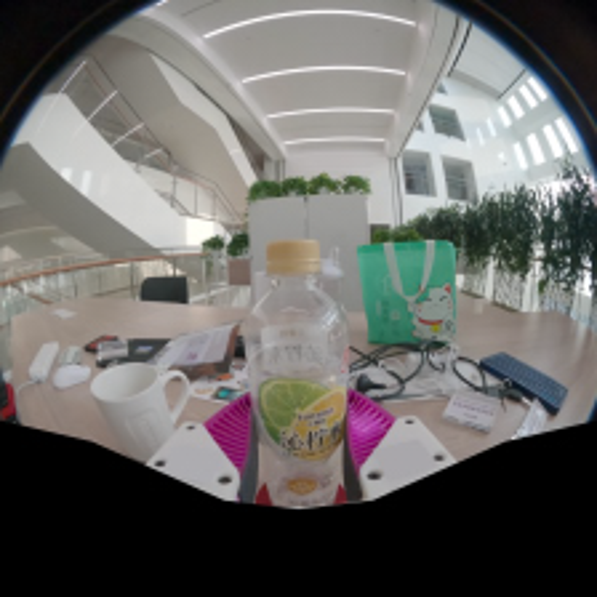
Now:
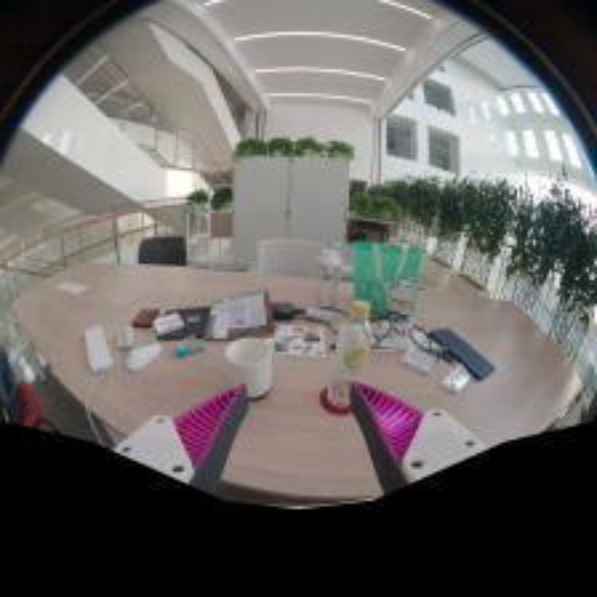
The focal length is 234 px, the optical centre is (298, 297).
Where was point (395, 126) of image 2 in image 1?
[411, 163]
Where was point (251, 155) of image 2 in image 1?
[265, 197]
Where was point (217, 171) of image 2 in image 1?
[240, 223]
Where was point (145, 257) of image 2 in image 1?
[147, 294]
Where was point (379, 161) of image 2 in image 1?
[400, 201]
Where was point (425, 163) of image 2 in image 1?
[444, 197]
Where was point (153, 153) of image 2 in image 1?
[173, 200]
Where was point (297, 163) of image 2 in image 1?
[312, 202]
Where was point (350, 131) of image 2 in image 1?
[367, 173]
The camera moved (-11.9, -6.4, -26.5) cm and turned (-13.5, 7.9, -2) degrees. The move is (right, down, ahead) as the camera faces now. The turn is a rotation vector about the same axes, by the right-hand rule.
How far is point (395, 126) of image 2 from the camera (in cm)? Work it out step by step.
Match in image 1: (411, 163)
Lens distortion: too large to triangulate
Depth by eye ≈ 553.4 cm
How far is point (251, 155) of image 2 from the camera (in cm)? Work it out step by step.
Match in image 1: (265, 197)
Lens distortion: too large to triangulate
Depth by eye ≈ 277.3 cm
